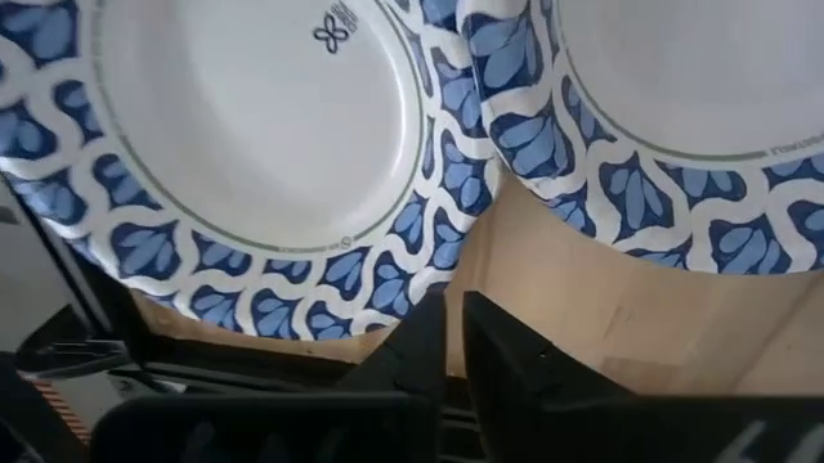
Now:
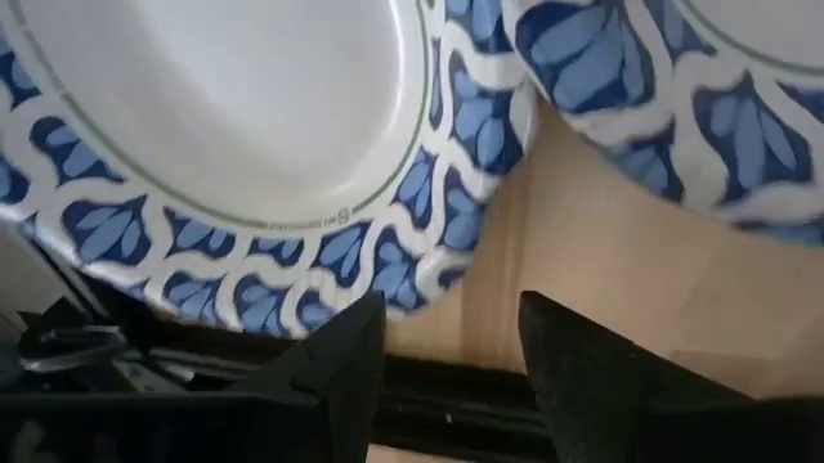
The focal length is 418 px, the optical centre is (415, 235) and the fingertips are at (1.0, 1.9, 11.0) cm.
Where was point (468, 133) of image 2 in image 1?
[453, 185]
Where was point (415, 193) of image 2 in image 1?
[408, 226]
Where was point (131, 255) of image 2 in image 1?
[164, 270]
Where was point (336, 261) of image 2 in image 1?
[340, 279]
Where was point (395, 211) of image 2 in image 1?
[391, 240]
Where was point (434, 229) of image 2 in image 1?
[425, 253]
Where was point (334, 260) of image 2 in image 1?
[338, 277]
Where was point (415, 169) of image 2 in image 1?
[408, 208]
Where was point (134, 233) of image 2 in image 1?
[167, 252]
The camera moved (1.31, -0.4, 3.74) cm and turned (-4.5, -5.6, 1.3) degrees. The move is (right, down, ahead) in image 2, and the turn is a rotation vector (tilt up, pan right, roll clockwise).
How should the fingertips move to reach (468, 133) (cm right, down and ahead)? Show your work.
Match in image 1: (453, 185)
Lens distortion: small
With the camera's turn undone = (453, 185) rotated by (4.5, 5.6, -1.3) degrees = (494, 149)
Disparity in x = 494 - 468 = 26 px
Pixels from centre = 494 - 415 = 79 px
Depth = (focal length × move right - pixels from centre × move ahead) / disparity = (418 × 1.31 - 79 × 3.74) / 26 = (547.58 - 295.46) / 26 = 252.12 / 26 = 9.7 cm
Right of the camera = (x - centre x) × depth / focal length = (468 - 415) × 9.7 / 418 = 1.2 cm
Down from the camera = (y - centre y) × depth / focal length = (133 - 235) × 9.7 / 418 = -2.4 cm
From the fingertips = (right, down, depth) - fingertips = (1.2, -2.4, 9.7) - (1.0, 1.9, 11.0) = (0.2, -4.3, -1.3) cm
Would closing now pinch that exact spot? no
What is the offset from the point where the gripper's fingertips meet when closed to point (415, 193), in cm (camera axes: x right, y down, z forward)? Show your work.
Match in image 1: (408, 226)
Lens distortion: small
With the camera's turn undone = (408, 226) rotated by (4.5, 5.6, -1.3) degrees = (448, 193)
Disparity in x = 448 - 415 = 33 px
Pixels from centre = 448 - 415 = 33 px
Depth = (focal length × move right - pixels from centre × move ahead) / disparity = (418 × 1.31 - 33 × 3.74) / 33 = (547.58 - 123.42) / 33 = 424.16 / 33 = 12.9 cm
Right of the camera = (x - centre x) × depth / focal length = (415 - 415) × 12.9 / 418 = 0.0 cm
Down from the camera = (y - centre y) × depth / focal length = (193 - 235) × 12.9 / 418 = -1.3 cm
From the fingertips = (right, down, depth) - fingertips = (0.0, -1.3, 12.9) - (1.0, 1.9, 11.0) = (-1.0, -3.2, 1.9) cm
Would closing now pinch that exact spot? no
